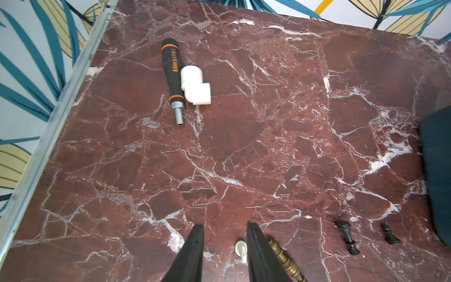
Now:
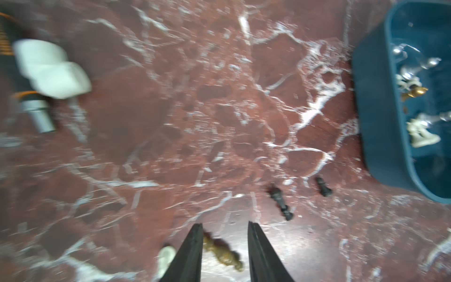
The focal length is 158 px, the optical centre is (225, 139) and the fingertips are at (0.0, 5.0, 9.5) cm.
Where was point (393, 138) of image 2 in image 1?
out of view
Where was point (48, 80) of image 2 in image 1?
[193, 91]
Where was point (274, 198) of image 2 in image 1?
[340, 229]
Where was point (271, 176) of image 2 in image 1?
[338, 209]
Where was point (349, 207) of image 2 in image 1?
[416, 266]
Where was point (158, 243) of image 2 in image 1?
[235, 235]
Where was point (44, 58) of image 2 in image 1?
[196, 78]
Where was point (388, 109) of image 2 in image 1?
out of view
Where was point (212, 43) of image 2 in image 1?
[300, 90]
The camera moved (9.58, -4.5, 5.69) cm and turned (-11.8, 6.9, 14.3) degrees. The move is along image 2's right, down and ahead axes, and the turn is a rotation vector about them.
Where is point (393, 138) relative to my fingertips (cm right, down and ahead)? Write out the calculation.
Match in image 1: out of view, so can't triangulate
Estimated depth ~ 19.6 cm
Right of the camera ~ 21.0 cm
Down from the camera ~ -0.2 cm
From the fingertips = (right, down, depth) - fingertips = (21.0, -0.2, 19.6) - (0.0, 5.0, 9.5) = (21.0, -5.2, 10.1) cm
Between the fingers? no
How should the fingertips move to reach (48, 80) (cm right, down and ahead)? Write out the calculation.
Match in image 1: (193, 91)
Lens distortion: small
With the camera's turn undone = (193, 91) rotated by (11.8, -6.9, -14.3) degrees = (152, 64)
Parallax in x = 152 - 48 = 104 px
Pixels from centre = 152 - 225 = -73 px
Depth = (focal length * move right - pixels from centre * move ahead) / parallax = (158 * 9.58 - (-73) * 5.69) / 104 = (1513.64 - (-415.37)) / 104 = 1929.01 / 104 = 18.5 cm
Right of the camera ~ -20.7 cm
Down from the camera ~ -6.5 cm
From the fingertips = (right, down, depth) - fingertips = (-20.7, -6.5, 18.5) - (0.0, 5.0, 9.5) = (-20.7, -11.5, 9.0) cm
Between the fingers? no
